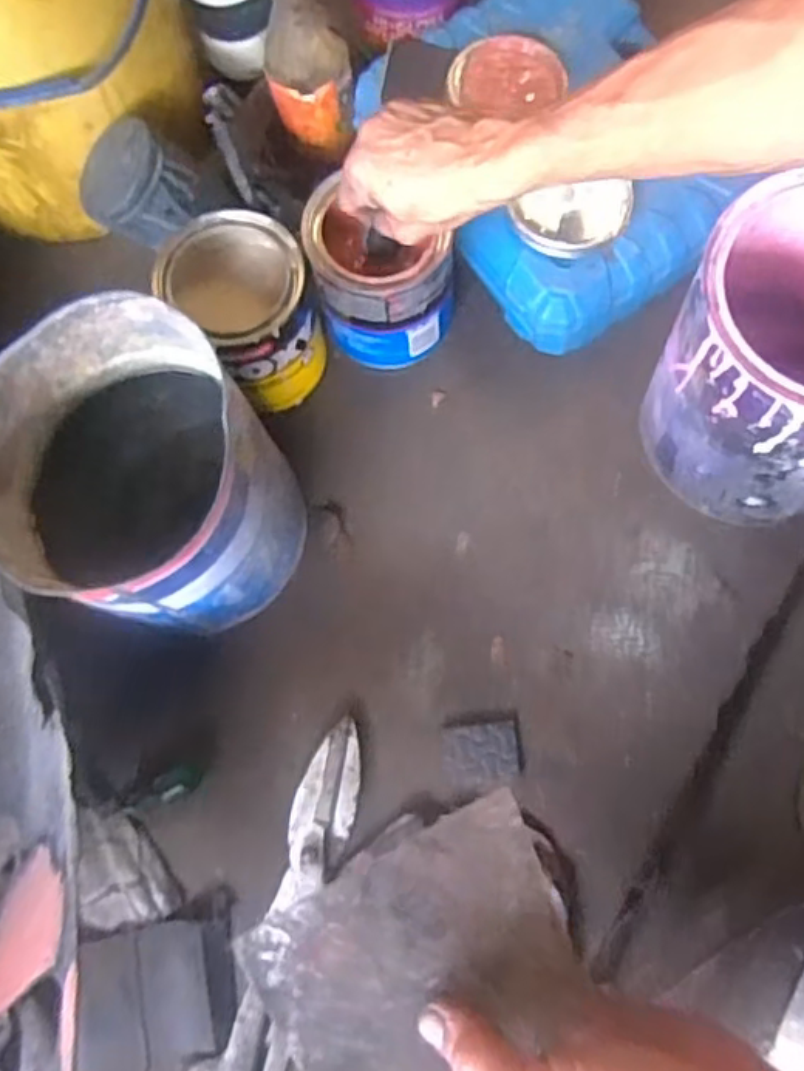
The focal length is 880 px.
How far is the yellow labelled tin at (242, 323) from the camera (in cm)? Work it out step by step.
Opposite edges: (184, 229), (320, 384)
Physical span ~ 15.4 cm
Span in the image = sqrt((320 - 184)**2 + (384 - 229)**2) = 206 px
Distance = focal length * physical span / span in the image = 880 * 15.4 / 206 = 65.8 cm
